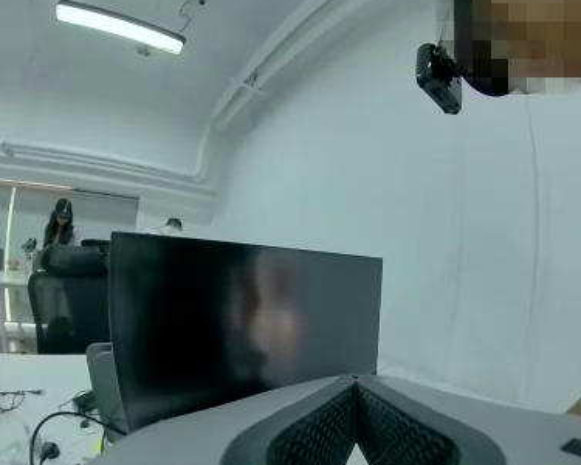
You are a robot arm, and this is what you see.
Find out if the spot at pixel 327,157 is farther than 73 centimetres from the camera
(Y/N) Y
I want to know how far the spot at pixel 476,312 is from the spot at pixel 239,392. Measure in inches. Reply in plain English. The real-world distance between the spot at pixel 476,312 and the spot at pixel 239,392 is approximately 32.1 inches.
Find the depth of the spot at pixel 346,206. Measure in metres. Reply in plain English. Measured from the camera, the spot at pixel 346,206 is 1.329 metres away.
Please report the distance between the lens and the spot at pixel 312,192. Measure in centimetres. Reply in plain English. Measured from the camera, the spot at pixel 312,192 is 162.8 centimetres away.
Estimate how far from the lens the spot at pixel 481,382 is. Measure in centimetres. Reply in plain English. The z-distance from the camera to the spot at pixel 481,382 is 55.8 centimetres.
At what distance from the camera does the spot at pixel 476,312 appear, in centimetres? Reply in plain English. The estimated depth of the spot at pixel 476,312 from the camera is 64.2 centimetres.
